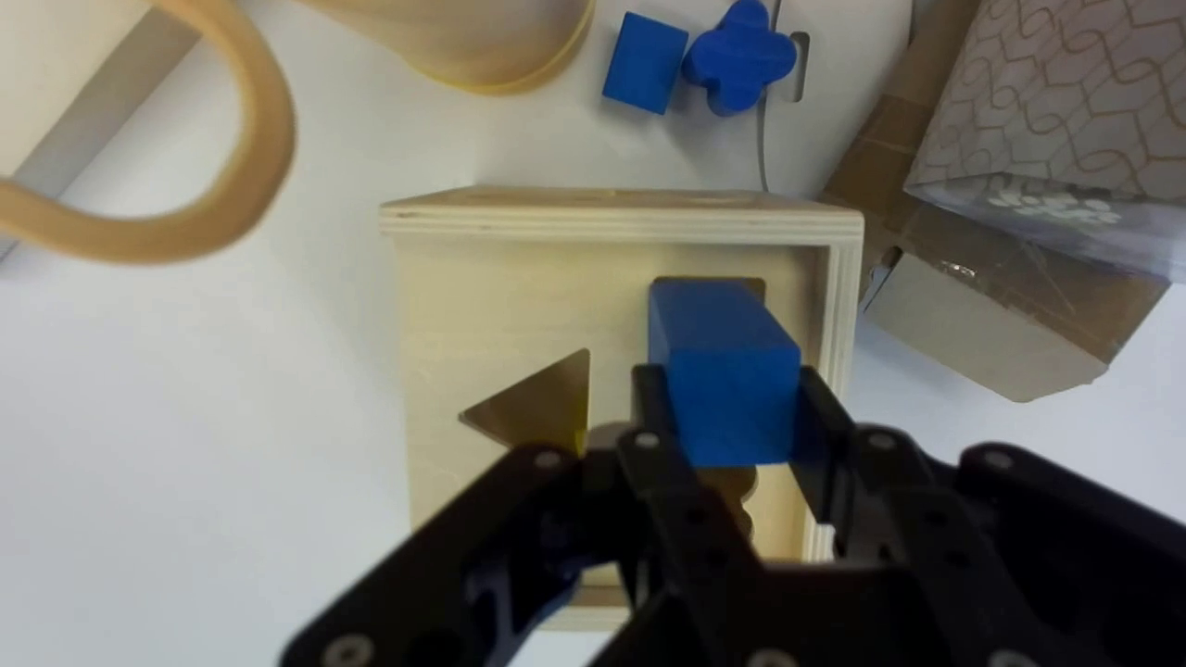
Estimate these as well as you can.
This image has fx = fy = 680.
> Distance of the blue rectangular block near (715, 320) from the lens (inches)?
6.7 inches from the camera.
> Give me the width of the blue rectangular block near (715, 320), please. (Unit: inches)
Approximately 1.2 inches.
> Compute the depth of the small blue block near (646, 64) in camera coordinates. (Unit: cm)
Maybe 29.8 centimeters.
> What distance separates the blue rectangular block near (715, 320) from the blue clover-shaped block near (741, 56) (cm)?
Straight line: 15.8 centimeters.
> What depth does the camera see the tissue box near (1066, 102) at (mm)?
That's 197 millimeters.
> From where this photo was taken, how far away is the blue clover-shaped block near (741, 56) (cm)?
27.8 centimeters or so.
